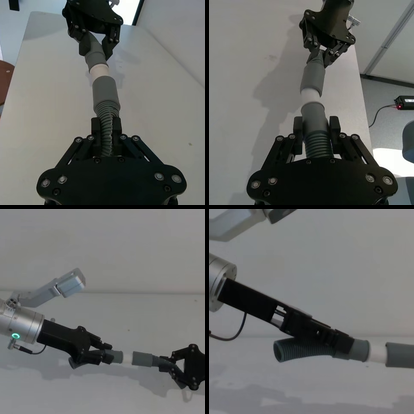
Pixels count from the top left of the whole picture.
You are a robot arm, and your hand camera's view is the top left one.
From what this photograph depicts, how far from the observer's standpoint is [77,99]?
373mm

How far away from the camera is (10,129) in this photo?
0.298 m

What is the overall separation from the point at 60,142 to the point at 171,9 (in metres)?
0.694

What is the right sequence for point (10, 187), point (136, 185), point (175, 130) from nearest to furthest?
1. point (136, 185)
2. point (10, 187)
3. point (175, 130)

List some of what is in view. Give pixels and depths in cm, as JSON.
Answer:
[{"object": "socket cuff", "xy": [104, 91], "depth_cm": 19.0}]

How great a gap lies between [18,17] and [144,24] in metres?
0.783

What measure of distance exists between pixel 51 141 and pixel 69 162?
0.557 feet

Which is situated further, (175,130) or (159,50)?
(159,50)

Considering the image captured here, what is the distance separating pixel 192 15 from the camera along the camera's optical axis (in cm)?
56.3

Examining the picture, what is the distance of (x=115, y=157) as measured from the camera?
122mm

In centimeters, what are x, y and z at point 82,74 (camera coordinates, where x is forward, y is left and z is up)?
(44.5, 5.4, 7.4)

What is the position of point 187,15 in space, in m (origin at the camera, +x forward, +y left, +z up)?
(0.590, -0.298, 0.308)

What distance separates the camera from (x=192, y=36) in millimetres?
558

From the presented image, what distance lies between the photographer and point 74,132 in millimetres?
308

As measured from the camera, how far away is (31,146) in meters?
0.279

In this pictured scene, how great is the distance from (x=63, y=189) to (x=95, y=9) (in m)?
0.261

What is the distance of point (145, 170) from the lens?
0.111 meters

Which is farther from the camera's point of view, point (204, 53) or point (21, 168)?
point (204, 53)
